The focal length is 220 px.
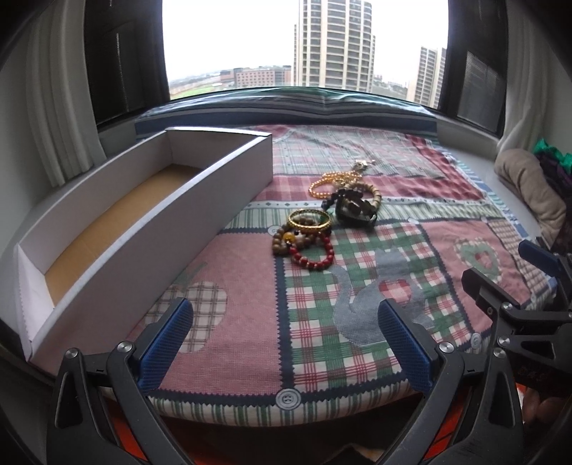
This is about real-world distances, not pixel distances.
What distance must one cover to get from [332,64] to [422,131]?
1.508ft

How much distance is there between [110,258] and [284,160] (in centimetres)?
43.4

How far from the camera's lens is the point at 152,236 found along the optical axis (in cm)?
21.2

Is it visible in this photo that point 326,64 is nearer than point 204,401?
No

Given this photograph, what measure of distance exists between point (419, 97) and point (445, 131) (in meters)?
0.211

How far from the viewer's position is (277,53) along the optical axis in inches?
25.40

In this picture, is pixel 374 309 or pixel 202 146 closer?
pixel 374 309

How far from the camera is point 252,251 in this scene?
30.6 centimetres

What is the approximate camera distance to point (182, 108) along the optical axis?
0.619m

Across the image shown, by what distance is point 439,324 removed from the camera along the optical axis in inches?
8.36

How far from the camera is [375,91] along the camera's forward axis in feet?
2.454

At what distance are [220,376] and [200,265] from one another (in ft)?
0.500

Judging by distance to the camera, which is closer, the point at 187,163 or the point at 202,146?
the point at 202,146

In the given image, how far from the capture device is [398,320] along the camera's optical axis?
3.42 inches

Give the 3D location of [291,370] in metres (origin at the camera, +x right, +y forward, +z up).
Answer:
(0.007, 0.186, -0.129)

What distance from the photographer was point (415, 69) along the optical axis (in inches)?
25.93

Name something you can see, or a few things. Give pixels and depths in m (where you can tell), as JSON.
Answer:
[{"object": "wooden bead bracelet", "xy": [282, 239]}, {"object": "striped cushion", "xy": [321, 103], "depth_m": 0.653}, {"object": "gold bangle", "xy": [310, 222]}, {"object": "beige folded cloth", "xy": [528, 186]}, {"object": "long white open box", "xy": [150, 229], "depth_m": 0.206}, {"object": "patchwork cloth", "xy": [446, 232], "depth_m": 0.326}]

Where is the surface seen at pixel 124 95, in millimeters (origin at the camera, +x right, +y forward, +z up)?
(-700, 623, 619)
